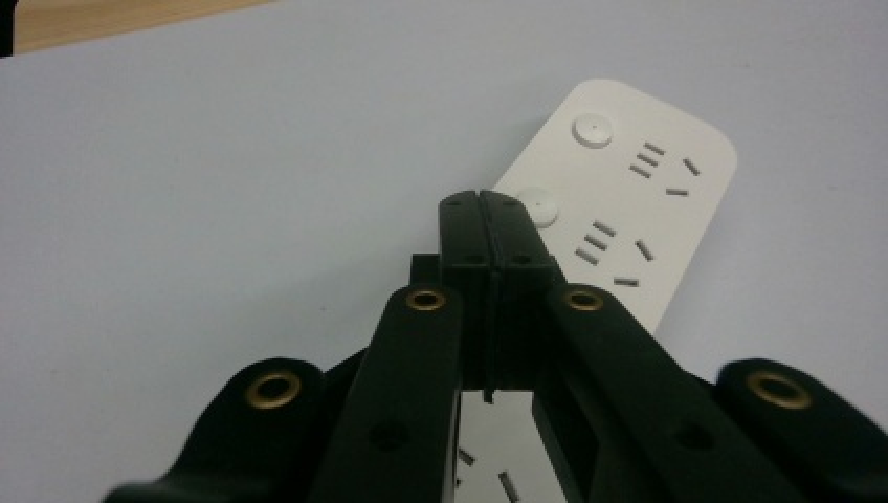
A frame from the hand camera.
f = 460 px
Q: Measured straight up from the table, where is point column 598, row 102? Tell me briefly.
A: Relative to the table, the height of point column 598, row 102 is 3.2 centimetres.
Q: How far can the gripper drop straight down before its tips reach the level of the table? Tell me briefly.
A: To bring its tips level with the table, the hand must descend 6.1 centimetres.
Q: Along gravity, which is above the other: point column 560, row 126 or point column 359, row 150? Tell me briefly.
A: Of point column 560, row 126 and point column 359, row 150, point column 560, row 126 is higher.
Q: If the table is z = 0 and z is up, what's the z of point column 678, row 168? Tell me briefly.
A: Point column 678, row 168 is 3.2 centimetres above the table.
